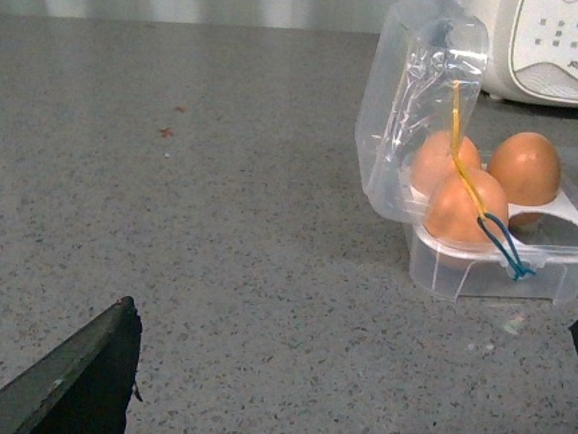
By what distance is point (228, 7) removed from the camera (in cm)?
71.1

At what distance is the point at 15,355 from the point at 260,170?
0.201m

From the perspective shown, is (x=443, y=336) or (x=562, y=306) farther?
(x=562, y=306)

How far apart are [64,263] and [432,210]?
0.643 ft

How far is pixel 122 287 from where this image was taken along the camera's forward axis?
276 mm

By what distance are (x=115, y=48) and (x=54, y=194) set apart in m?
0.342

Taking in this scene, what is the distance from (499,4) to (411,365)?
0.356 metres

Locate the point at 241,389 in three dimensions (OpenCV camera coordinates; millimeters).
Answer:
(-20, 71, 223)

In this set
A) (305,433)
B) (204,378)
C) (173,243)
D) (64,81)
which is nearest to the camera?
(305,433)

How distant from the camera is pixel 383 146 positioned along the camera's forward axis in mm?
240

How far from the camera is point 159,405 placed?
21.7 cm

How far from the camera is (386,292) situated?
27.5 centimetres

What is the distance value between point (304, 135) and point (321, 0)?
344 mm

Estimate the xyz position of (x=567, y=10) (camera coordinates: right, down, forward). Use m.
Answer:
(0.229, -0.170, 0.424)

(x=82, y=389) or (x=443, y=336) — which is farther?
(x=443, y=336)

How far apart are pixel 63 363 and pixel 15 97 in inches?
18.97

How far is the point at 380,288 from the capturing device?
278 mm

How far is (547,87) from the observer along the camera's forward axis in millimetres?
461

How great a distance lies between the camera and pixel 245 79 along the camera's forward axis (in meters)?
0.551

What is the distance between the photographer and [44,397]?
0.242 ft

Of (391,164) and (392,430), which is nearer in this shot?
(392,430)

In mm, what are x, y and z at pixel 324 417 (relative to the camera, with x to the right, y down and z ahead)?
(14, 79, 212)

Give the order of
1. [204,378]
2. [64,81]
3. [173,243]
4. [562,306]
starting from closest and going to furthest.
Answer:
[204,378] → [562,306] → [173,243] → [64,81]
